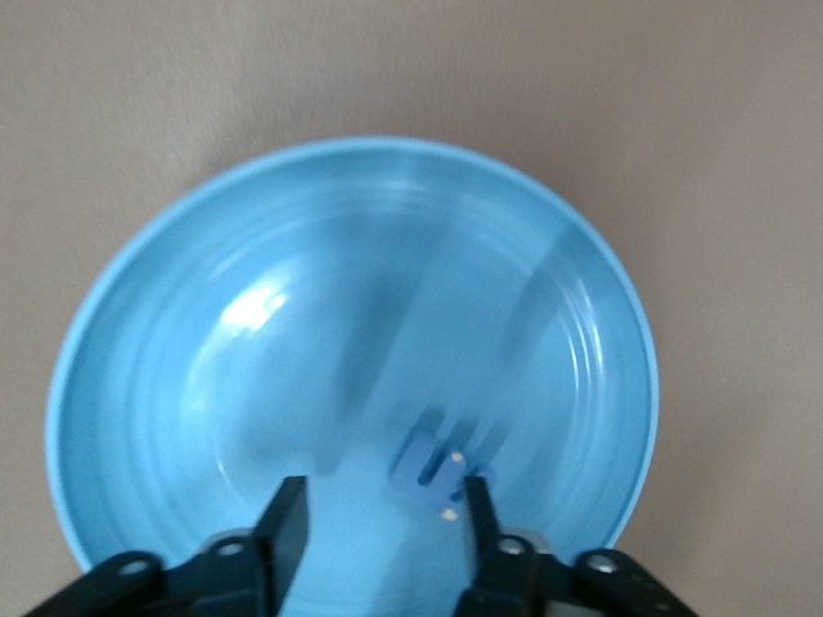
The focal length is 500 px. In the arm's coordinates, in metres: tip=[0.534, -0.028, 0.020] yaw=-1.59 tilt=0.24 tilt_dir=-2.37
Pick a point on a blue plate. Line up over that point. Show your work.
Blue plate: at (347, 296)
Going straight down, the gripper lands at: (378, 472)
Offset right in the picture ≈ -0.008 m
Offset up in the picture ≈ 0.065 m
Picture right, in the arm's axes = (cos(yaw), sin(yaw)) = (cos(-1.59), sin(-1.59)) = (-0.019, -1.000)
Picture up, in the arm's axes = (-sin(yaw), cos(yaw)) = (1.000, -0.019)
Move = offset right × picture right + offset up × picture up = -0.008 × (-0.019, -1.000) + 0.065 × (1.000, -0.019) = (0.065, 0.007) m
New position = tip + move = (0.534, -0.028) + (0.065, 0.007) = (0.599, -0.021) m
Distance to move = √(0.065² + 0.007²) = 0.065 m
Already lined up (within 0.02 m)? 0.065 ≥ 0.02, so no
